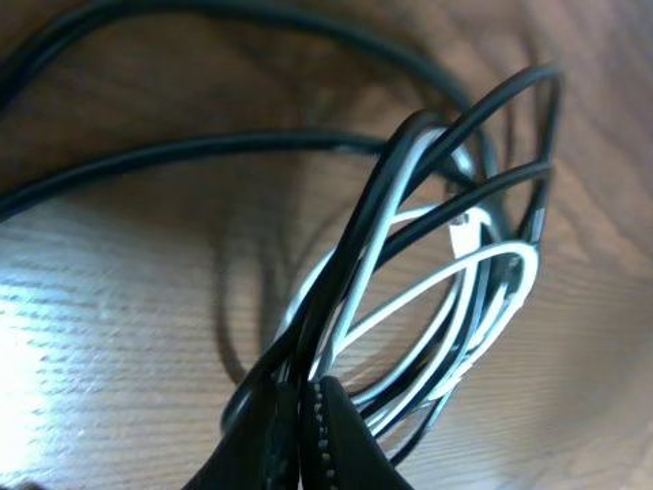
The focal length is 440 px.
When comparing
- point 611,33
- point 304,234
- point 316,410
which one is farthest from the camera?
point 611,33

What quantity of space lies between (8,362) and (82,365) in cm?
1.6

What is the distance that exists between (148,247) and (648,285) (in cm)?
35.7

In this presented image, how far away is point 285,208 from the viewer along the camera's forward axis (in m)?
0.117

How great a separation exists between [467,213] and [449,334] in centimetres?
5.6

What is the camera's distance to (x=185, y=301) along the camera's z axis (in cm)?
11.2

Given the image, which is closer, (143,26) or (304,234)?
(143,26)

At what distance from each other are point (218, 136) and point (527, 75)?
0.100 metres

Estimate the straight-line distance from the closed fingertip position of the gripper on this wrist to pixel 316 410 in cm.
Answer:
1.8

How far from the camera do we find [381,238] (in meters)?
0.101

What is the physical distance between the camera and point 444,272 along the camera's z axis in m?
0.156

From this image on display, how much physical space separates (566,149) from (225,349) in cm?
15.4

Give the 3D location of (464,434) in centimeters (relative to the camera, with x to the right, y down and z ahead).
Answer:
(8.0, 11.1, 26.1)

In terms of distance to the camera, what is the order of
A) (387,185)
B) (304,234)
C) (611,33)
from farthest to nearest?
(611,33)
(304,234)
(387,185)

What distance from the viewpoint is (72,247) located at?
3.55 inches

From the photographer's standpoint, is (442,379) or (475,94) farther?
(442,379)

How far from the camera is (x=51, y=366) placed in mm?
99

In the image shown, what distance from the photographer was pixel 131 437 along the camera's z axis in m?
0.122

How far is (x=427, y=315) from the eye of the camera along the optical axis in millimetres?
180

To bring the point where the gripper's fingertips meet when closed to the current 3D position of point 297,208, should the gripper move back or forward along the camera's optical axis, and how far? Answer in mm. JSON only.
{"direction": "forward", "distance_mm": 24}

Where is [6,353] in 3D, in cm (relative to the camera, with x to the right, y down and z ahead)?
(-7.0, 2.4, 9.1)

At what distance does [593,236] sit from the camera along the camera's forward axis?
0.776 feet

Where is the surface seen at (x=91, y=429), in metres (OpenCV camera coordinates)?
(-0.063, 0.049, 0.113)

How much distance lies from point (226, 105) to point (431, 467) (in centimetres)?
24.0

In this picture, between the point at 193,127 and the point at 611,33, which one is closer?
the point at 193,127

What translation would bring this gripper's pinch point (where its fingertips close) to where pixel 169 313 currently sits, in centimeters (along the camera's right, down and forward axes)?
(-3.4, -1.6, 1.6)

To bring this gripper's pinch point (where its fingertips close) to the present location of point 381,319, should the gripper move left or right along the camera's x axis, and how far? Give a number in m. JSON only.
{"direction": "right", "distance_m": 0.026}
